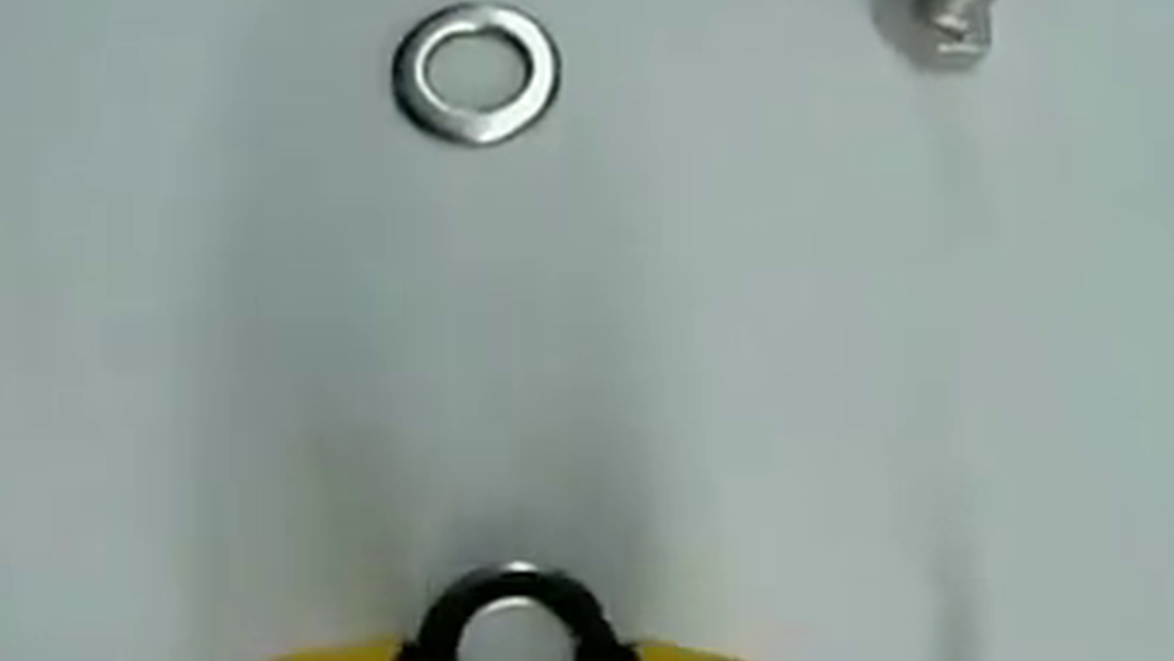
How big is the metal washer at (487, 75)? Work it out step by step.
True size ≈ 3.5 cm
Endpoints: (394, 75), (559, 75)
Size in pixels = 559 - 394 = 165 px
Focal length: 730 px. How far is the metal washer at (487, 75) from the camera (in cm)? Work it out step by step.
Depth = focal length × true size / size in pixels = 730 × 3.5 / 165 = 15.5 cm
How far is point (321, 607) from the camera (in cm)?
12.3
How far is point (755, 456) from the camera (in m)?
0.128
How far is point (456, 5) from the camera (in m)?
0.151
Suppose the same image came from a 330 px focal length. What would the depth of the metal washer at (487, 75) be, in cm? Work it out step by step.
Depth = focal length × true size / size in pixels = 330 × 3.5 / 165 = 7.0 cm
